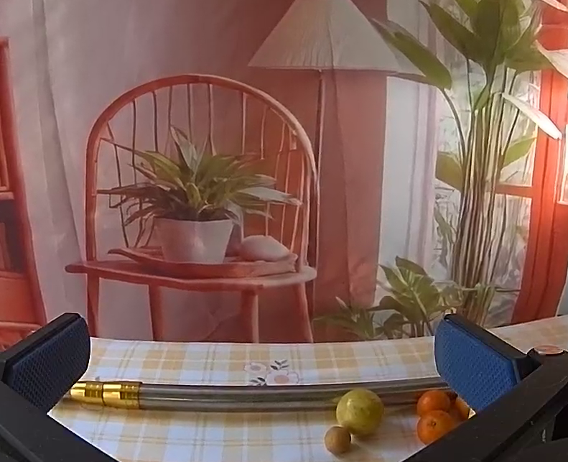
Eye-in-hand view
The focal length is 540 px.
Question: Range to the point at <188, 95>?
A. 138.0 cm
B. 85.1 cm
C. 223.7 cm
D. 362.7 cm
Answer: B

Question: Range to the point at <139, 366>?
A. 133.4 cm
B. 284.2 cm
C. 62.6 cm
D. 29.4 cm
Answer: C

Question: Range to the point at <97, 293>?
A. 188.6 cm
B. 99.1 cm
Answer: B

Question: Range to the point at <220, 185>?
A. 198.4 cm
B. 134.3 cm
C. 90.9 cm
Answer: C

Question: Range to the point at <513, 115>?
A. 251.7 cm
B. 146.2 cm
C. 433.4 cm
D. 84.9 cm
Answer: D

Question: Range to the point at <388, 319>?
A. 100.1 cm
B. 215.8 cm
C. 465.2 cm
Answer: A

